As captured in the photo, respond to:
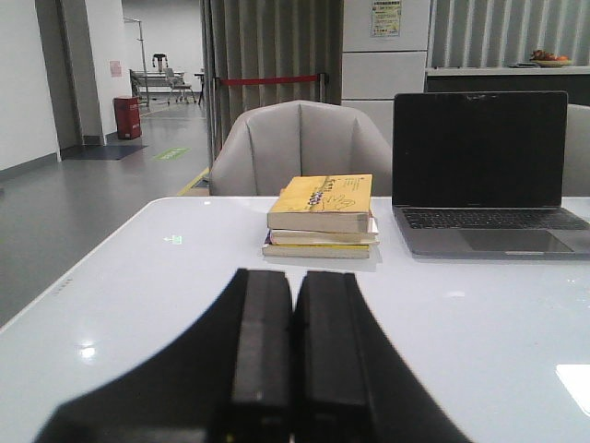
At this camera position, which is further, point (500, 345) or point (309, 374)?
point (500, 345)

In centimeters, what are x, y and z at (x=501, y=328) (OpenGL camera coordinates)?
(21.3, -13.2, -47.4)

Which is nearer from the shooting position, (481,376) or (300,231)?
(481,376)

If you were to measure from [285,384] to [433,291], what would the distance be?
20.09 inches

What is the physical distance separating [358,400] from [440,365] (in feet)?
1.268

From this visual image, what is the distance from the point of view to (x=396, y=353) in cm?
8.5

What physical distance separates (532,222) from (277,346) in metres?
0.764

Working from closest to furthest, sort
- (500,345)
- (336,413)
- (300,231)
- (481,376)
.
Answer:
(336,413) < (481,376) < (500,345) < (300,231)

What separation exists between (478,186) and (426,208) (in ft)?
0.335

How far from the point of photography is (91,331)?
48.1 centimetres

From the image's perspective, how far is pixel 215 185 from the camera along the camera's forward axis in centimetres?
109.3

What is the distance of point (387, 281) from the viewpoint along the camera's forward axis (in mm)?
577

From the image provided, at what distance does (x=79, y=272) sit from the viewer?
2.024ft

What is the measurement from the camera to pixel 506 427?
0.347 metres

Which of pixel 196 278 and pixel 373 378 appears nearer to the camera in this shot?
pixel 373 378

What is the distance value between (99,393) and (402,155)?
0.797 m

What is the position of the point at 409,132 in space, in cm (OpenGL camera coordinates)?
(20.5, 12.3, -81.6)

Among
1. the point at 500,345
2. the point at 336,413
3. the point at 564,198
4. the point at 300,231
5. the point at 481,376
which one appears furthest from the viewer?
the point at 564,198

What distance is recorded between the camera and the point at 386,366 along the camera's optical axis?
80mm

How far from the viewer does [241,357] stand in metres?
0.081

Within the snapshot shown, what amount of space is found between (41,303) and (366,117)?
891 mm

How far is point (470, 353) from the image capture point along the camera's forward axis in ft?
1.424

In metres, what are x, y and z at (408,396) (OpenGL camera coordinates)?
(0.018, -0.032, -0.074)
